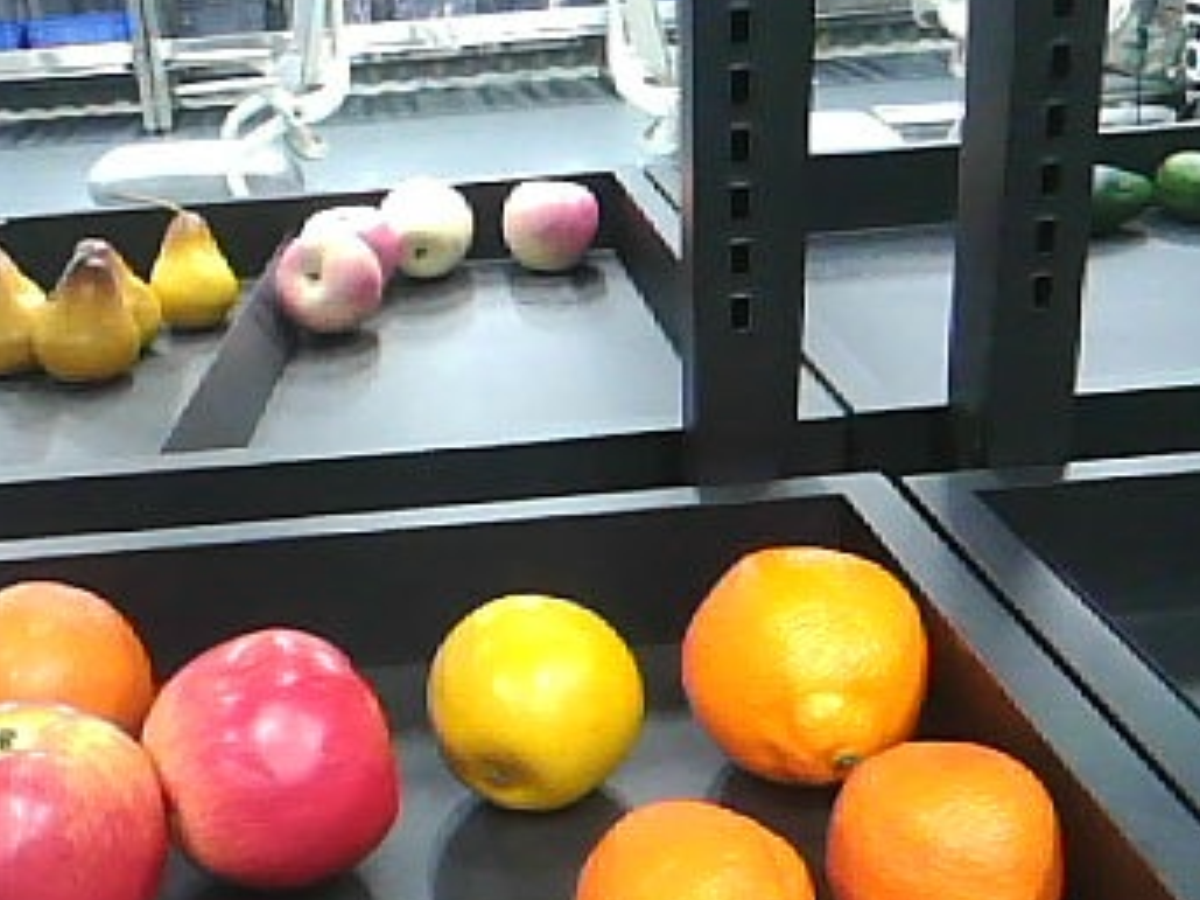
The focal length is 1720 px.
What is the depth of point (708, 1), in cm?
74.8
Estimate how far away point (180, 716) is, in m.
0.62
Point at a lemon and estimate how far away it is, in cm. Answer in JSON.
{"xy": [533, 681], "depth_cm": 65.5}
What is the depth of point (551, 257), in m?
1.49
